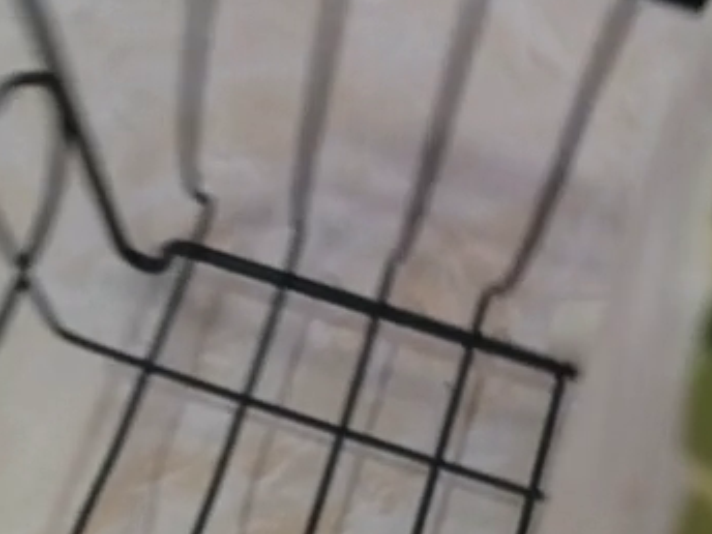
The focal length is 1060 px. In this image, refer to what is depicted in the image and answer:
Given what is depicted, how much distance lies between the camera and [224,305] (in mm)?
305

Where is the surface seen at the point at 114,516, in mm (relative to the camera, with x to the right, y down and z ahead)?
(-65, 67, 277)

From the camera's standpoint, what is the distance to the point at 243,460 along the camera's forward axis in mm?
287

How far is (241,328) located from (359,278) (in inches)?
1.50

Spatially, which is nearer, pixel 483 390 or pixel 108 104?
pixel 483 390

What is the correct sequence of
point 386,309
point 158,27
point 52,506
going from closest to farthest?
point 52,506 < point 386,309 < point 158,27

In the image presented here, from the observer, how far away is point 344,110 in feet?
1.106

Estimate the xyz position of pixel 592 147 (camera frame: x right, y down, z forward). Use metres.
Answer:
(0.078, -0.039, 0.340)

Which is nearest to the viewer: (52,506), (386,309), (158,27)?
(52,506)

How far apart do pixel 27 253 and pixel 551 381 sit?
158 millimetres

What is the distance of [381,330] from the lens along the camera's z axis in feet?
1.006

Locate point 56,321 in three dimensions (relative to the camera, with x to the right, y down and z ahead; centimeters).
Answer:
(-8.6, 1.5, 29.8)

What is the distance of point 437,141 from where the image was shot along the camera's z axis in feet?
1.100

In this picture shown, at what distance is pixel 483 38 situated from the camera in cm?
35.4

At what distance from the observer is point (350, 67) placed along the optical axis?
34.5 centimetres

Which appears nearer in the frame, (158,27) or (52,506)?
(52,506)

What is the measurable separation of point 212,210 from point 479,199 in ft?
0.270

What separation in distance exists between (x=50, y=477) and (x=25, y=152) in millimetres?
103

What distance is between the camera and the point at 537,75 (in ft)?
1.147

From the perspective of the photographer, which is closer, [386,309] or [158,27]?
[386,309]

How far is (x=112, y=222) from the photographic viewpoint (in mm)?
311

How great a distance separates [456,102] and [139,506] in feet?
0.531

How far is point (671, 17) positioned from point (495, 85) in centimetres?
7.6
